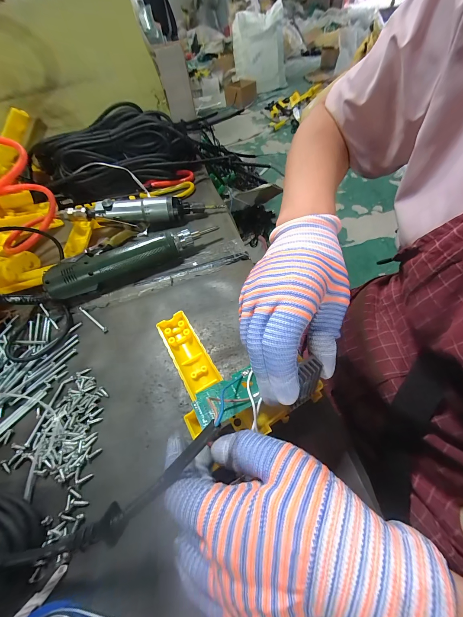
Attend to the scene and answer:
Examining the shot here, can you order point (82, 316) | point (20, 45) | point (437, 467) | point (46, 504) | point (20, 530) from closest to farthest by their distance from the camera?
point (20, 530) < point (46, 504) < point (437, 467) < point (82, 316) < point (20, 45)

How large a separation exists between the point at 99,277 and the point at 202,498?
311mm

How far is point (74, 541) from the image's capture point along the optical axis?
0.516 ft

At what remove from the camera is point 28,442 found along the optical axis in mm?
242

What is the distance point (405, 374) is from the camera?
0.27m

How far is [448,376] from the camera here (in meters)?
0.24

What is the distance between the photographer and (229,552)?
12.1 centimetres

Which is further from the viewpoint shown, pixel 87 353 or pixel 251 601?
pixel 87 353

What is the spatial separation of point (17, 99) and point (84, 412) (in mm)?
618

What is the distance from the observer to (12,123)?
1.449 feet

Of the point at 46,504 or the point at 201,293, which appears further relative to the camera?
the point at 201,293

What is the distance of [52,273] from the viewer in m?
0.34

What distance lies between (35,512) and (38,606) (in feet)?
0.19

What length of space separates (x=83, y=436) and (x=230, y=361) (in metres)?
0.16

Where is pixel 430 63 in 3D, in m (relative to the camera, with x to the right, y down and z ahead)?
(0.148, -0.182, 0.186)

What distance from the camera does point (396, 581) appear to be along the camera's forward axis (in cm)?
10.7

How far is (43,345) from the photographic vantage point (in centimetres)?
30.7

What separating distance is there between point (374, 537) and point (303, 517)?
0.107 feet

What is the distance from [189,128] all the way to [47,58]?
263 millimetres

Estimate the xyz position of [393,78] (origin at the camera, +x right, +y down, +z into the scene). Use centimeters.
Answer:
(13.8, -19.6, 21.3)

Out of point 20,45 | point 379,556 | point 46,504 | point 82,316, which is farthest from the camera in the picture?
point 20,45

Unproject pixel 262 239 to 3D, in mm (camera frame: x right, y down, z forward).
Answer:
(193, -421, 1537)

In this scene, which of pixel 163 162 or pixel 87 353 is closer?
pixel 87 353
